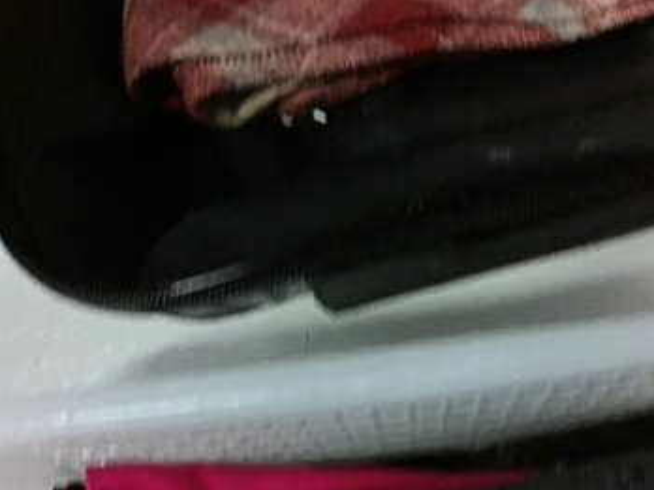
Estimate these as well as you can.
farther from camera: the spot at pixel 572,6 or the spot at pixel 222,275?
(A) the spot at pixel 572,6
(B) the spot at pixel 222,275
Answer: (A) the spot at pixel 572,6
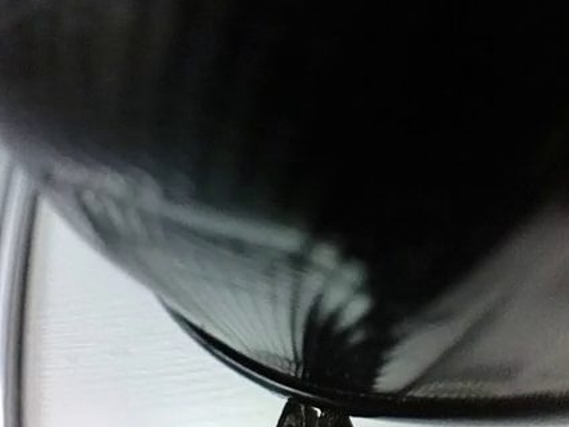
farther from camera: the spot at pixel 48,402 or the spot at pixel 91,256?
(A) the spot at pixel 48,402
(B) the spot at pixel 91,256
Answer: (B) the spot at pixel 91,256
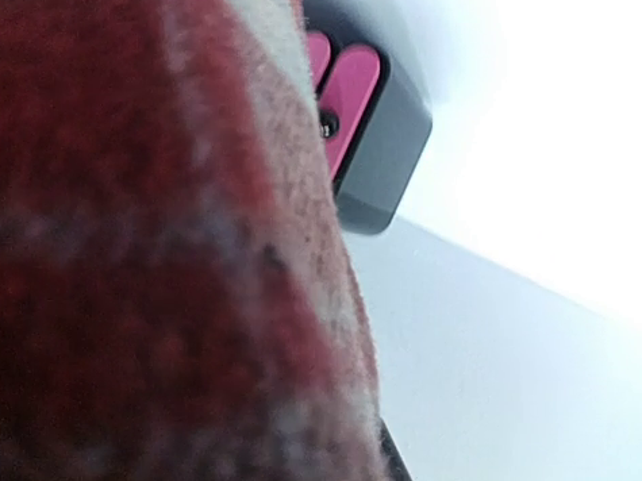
farther from camera: the spot at pixel 633,31 or the spot at pixel 616,310?
(A) the spot at pixel 616,310
(B) the spot at pixel 633,31
Answer: (A) the spot at pixel 616,310
